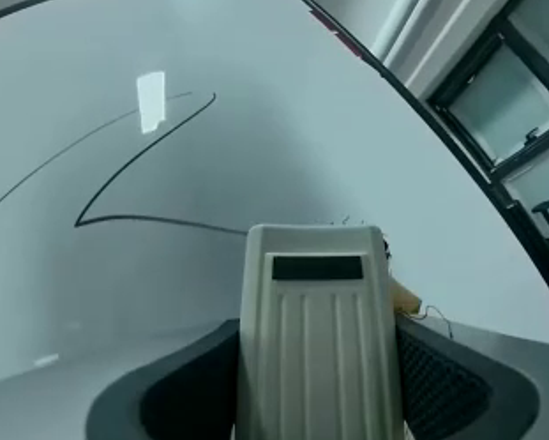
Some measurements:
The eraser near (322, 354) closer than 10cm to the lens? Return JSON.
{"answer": true}

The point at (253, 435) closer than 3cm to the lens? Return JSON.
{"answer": false}

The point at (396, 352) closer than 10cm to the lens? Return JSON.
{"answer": true}

